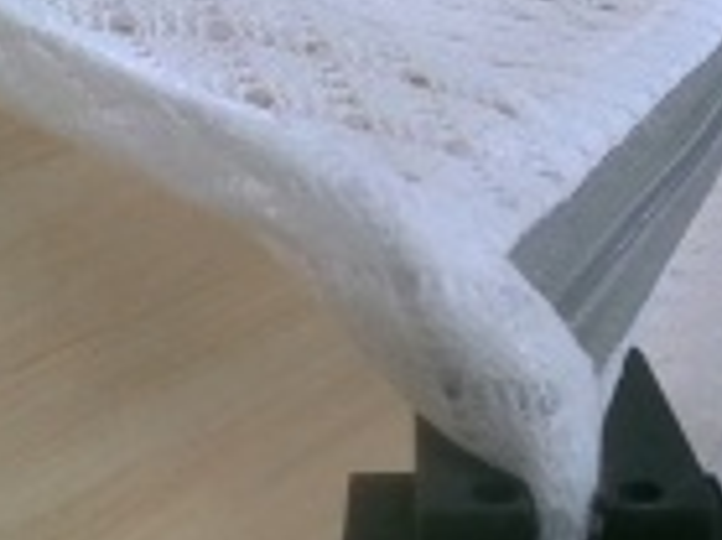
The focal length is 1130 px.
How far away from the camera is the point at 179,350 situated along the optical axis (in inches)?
6.45

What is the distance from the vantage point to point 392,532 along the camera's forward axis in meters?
0.087

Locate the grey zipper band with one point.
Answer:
(662, 189)

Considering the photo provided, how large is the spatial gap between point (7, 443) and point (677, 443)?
0.090 meters

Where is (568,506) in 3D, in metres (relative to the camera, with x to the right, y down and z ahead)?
(0.015, 0.018, 0.082)

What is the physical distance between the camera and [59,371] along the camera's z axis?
0.152 meters

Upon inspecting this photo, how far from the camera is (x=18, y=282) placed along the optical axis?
153mm

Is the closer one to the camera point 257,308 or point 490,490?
point 490,490

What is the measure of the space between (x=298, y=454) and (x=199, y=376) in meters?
0.019

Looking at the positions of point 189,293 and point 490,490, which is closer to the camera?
point 490,490

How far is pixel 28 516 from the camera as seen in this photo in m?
0.141

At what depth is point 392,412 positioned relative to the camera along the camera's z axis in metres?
0.183

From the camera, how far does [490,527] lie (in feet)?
0.260

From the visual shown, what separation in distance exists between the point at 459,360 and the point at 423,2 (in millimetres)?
131

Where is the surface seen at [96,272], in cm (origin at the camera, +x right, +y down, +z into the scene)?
(-3.7, 0.1, 16.1)

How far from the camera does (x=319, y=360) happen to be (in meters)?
0.178
